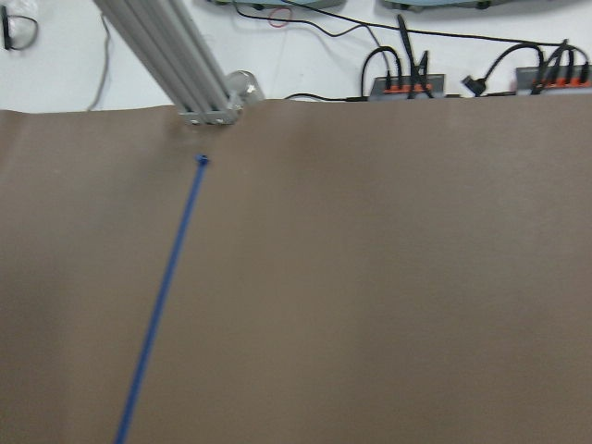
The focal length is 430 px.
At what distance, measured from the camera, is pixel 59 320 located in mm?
453

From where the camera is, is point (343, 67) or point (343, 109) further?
point (343, 67)

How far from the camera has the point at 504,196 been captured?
380 millimetres

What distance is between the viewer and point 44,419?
1.348ft

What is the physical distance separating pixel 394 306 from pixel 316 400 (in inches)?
4.01

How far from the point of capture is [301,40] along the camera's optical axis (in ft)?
2.198

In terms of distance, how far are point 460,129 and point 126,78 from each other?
590mm

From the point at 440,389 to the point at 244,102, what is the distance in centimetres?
36.4

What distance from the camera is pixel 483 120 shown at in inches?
16.36

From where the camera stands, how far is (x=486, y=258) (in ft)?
1.192

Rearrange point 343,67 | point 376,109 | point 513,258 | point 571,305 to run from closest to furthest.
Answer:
point 571,305 < point 513,258 < point 376,109 < point 343,67

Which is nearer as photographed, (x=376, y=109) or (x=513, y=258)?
(x=513, y=258)

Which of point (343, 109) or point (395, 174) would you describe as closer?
point (395, 174)

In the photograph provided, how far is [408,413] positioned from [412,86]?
1.238ft

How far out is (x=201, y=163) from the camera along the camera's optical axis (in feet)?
1.600

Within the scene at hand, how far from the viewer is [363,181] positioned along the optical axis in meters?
0.423

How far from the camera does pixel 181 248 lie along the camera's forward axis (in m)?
0.449

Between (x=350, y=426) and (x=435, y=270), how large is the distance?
0.481 ft

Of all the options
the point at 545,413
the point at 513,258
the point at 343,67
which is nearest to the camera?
the point at 545,413

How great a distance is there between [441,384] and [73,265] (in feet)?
1.306

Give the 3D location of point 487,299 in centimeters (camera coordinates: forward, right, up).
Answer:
(35.0, 15.6, -6.4)

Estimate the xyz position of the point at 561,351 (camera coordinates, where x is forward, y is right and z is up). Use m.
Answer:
(0.322, 0.200, -0.099)

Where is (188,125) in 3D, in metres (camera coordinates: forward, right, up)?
(0.515, -0.131, 0.115)
